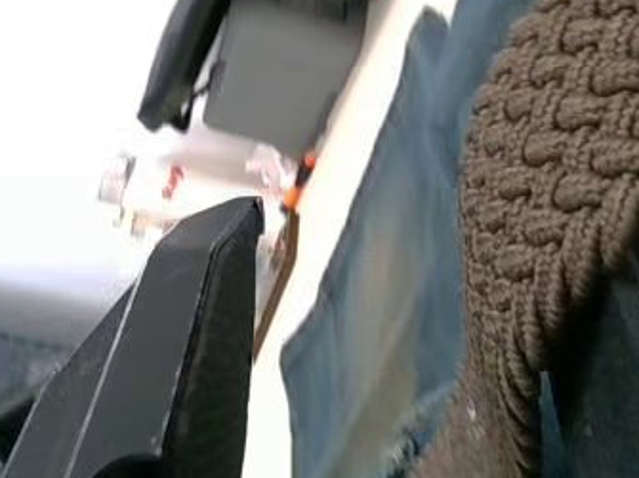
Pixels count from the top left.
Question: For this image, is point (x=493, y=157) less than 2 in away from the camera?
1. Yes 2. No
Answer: 2

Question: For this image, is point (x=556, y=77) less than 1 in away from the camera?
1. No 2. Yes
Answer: 1

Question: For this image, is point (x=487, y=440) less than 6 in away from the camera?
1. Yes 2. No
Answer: 1

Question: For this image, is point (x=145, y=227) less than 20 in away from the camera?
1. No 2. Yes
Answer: 1

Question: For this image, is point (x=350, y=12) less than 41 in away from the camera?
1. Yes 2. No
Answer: 1

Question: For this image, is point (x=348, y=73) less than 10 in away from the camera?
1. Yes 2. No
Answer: 2

